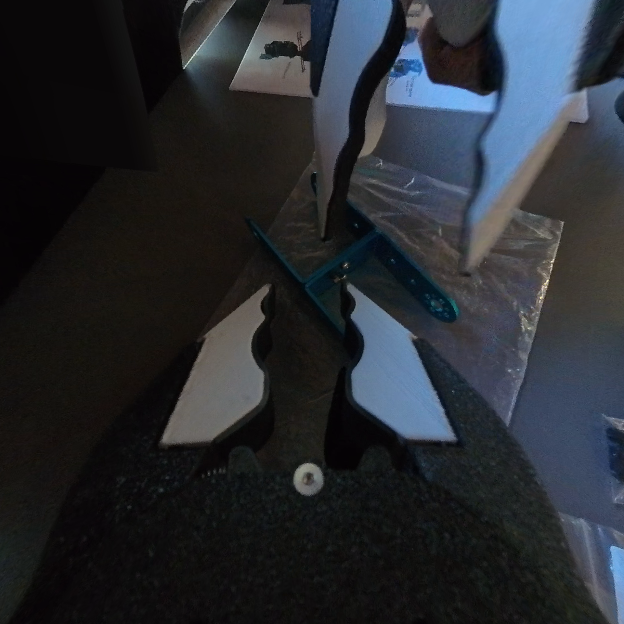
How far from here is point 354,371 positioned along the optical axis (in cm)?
8.1

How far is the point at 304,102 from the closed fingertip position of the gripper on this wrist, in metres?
0.18

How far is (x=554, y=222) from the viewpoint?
0.563 ft

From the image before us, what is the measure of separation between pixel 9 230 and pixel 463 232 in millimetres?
268

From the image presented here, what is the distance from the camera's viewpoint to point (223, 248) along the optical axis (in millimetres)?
183

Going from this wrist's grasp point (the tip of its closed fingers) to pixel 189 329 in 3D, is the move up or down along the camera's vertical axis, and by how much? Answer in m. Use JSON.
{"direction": "down", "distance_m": 0.026}

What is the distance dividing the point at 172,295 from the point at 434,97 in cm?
25.6

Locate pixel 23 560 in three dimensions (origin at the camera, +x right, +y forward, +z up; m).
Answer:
(-0.146, 0.132, -0.126)

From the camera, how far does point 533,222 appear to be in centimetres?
17.3

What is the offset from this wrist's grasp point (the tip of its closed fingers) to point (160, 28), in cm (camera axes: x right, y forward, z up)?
(-12.3, 6.2, 21.8)

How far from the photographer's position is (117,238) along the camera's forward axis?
0.19 metres

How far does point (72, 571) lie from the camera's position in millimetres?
43

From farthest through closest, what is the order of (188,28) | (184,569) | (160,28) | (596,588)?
(188,28) > (160,28) > (596,588) > (184,569)

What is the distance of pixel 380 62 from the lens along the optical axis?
10.6 centimetres

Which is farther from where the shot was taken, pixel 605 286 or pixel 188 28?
pixel 188 28

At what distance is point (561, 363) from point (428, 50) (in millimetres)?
178

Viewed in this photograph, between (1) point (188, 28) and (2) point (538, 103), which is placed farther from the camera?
(1) point (188, 28)

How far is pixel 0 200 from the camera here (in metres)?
0.16

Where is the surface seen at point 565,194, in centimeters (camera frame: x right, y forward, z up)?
(17.2, 17.7, 8.0)

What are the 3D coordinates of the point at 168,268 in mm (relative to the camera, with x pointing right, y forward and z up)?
(-99, 181, 30)

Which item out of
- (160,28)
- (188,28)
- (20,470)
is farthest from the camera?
(188,28)

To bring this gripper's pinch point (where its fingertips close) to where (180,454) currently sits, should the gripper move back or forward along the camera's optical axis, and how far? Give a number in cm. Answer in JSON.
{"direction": "back", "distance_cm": 9.3}

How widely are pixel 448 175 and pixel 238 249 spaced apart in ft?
0.52

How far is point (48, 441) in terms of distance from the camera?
0.15 m

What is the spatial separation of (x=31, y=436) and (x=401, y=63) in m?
0.38

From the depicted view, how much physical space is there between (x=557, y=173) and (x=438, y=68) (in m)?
0.12

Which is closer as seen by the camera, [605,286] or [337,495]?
[337,495]
